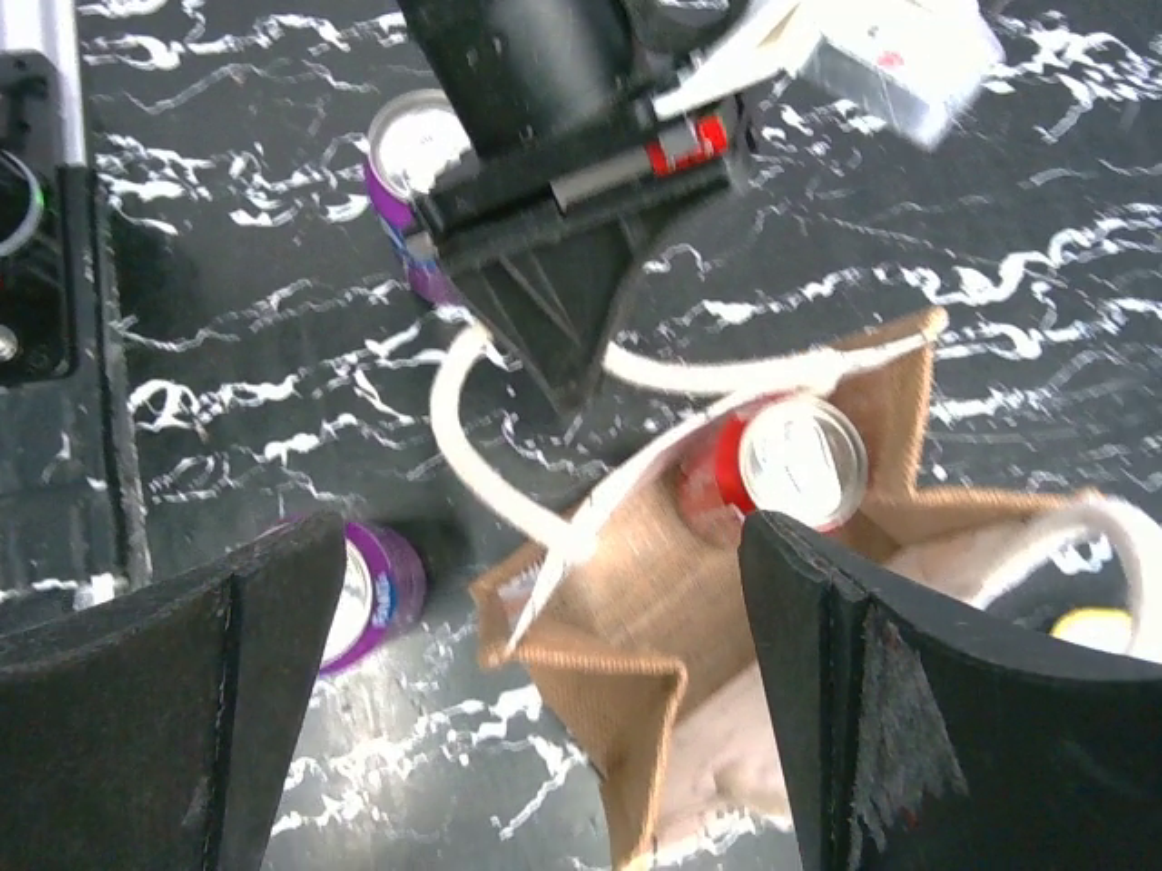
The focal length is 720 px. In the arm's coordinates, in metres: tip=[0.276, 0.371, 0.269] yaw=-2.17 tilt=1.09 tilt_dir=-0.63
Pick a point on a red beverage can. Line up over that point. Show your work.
Red beverage can: at (785, 461)
Going straight down, the gripper lands at: (536, 549)
Gap right in the image ≈ 0.103 m
Gap up in the image ≈ 0.039 m
Image right, in the arm's axes = (cos(yaw), sin(yaw)) = (cos(-2.17), sin(-2.17)) = (-0.564, -0.826)
Image up, in the arm's axes = (-sin(yaw), cos(yaw)) = (0.826, -0.564)
Move = gap right × image right + gap up × image up = 0.103 × (-0.564, -0.826) + 0.039 × (0.826, -0.564) = (-0.026, -0.107) m
Goal = tip + move = (0.276, 0.371) + (-0.026, -0.107) = (0.250, 0.264) m
Distance to move = √((-0.026)² + (-0.107)²) = 0.110 m
Already lined up (within 0.02 m)? 0.110 ≥ 0.02, so no
